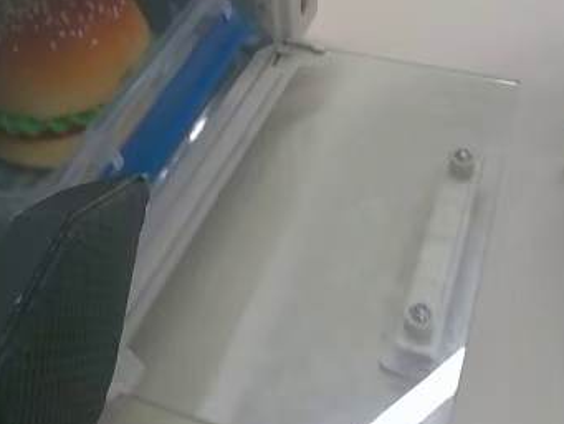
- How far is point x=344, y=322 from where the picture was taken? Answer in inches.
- Close to 11.6 in.
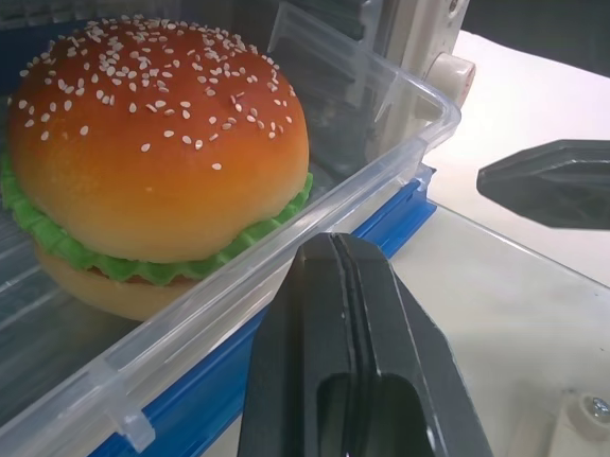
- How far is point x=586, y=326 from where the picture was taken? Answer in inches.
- Close to 8.1 in.
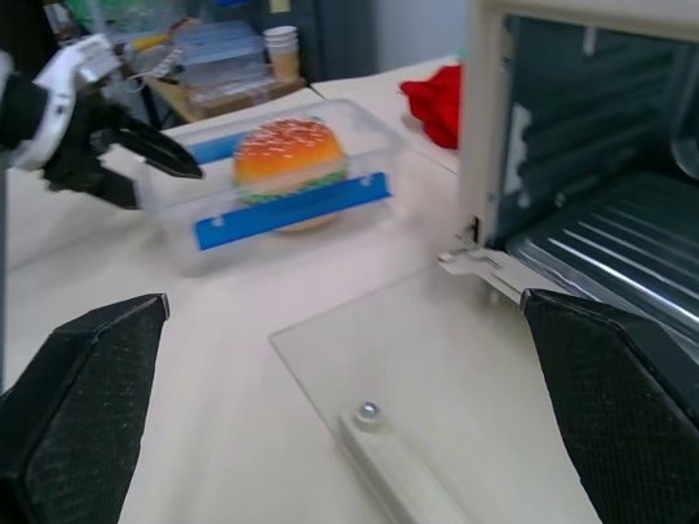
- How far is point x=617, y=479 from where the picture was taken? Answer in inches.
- Close to 2.9 in.
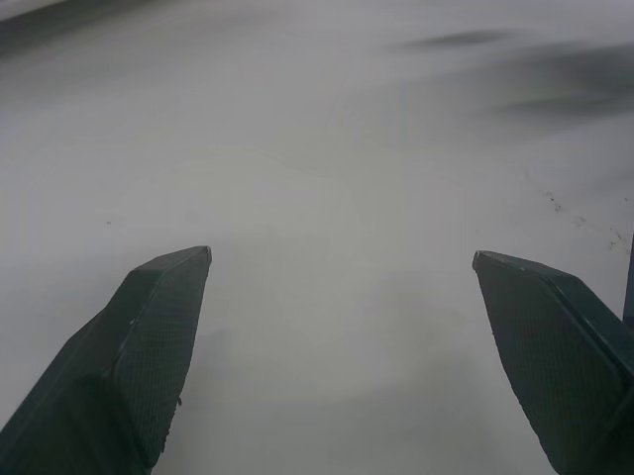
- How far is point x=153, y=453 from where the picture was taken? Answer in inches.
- Close to 2.6 in.
